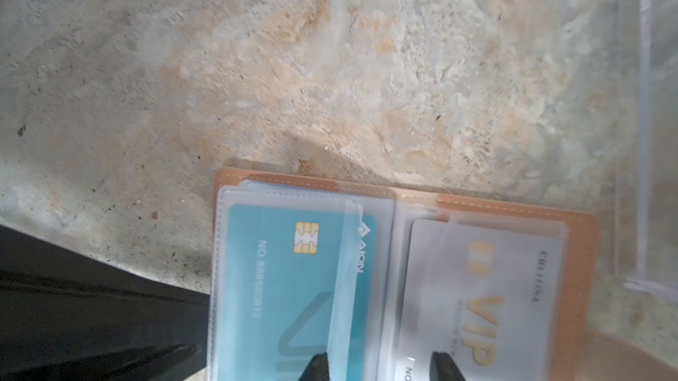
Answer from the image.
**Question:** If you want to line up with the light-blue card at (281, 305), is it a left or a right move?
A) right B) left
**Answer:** B)

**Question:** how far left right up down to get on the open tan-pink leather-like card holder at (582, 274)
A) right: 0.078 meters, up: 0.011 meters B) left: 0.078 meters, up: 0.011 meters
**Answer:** A)

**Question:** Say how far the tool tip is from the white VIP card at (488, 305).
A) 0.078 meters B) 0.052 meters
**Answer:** B)

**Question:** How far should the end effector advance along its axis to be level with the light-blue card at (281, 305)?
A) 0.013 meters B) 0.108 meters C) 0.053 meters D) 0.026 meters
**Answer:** D)

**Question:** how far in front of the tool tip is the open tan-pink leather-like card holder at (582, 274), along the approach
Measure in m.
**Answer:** 0.029 meters

